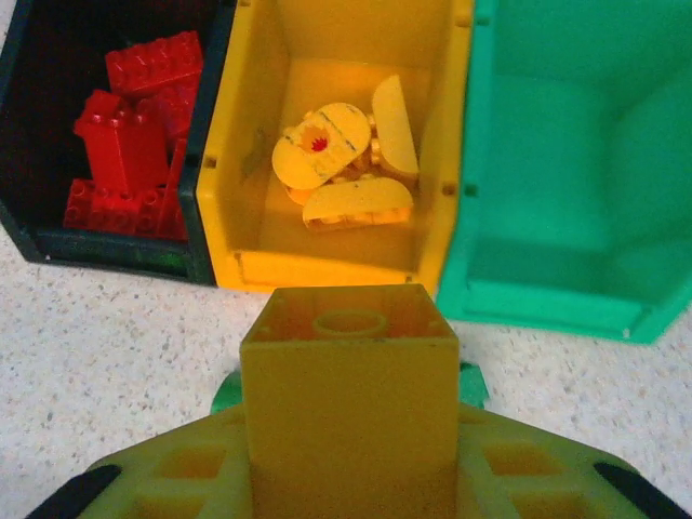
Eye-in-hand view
The direct distance between the black bin at (109, 252) and the yellow bin at (325, 265) works out to 126 millimetres.
Measured from the camera, the closer of the yellow brick at (348, 390) and the yellow bin at (325, 265) is the yellow brick.
The camera is separated from the black bin at (109, 252) by 241 millimetres.
Along the camera's viewing axis, the surface at (608, 152) is 271 millimetres out.
From the viewpoint of this photo, the green bin at (562, 142) is 274 millimetres away.
